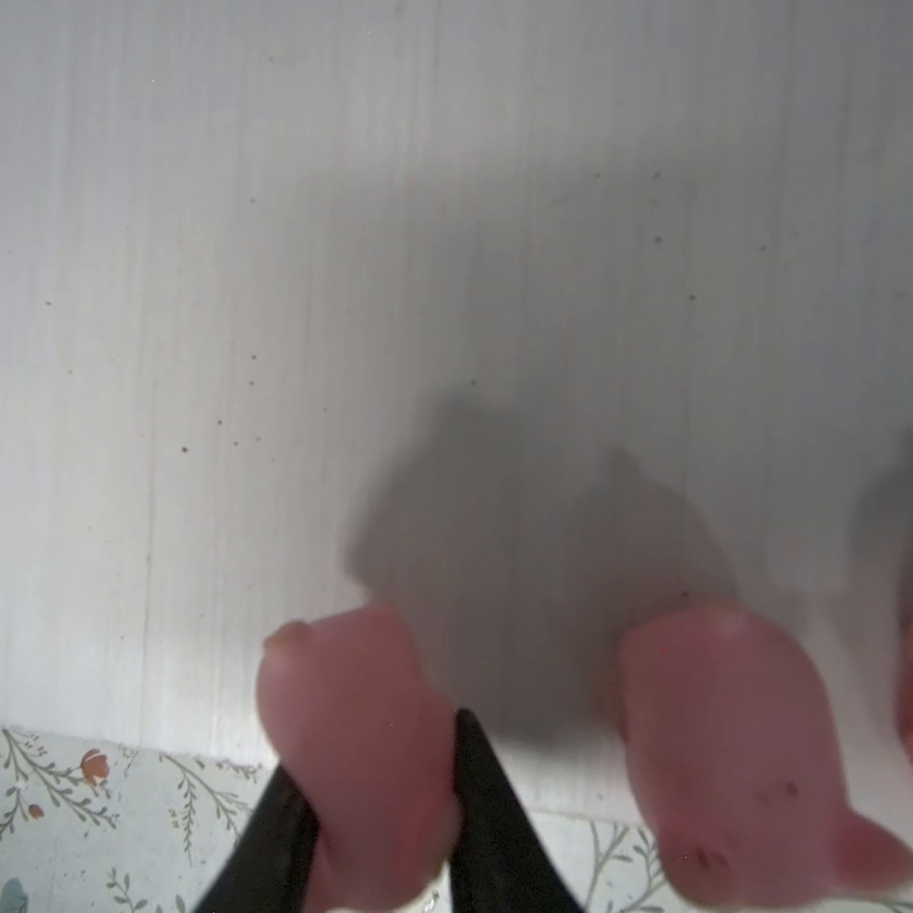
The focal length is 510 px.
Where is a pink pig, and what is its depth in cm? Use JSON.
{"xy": [734, 768], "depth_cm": 7.7}
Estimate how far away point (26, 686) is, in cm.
12.0
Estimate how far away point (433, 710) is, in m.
0.076
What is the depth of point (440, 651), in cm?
10.5
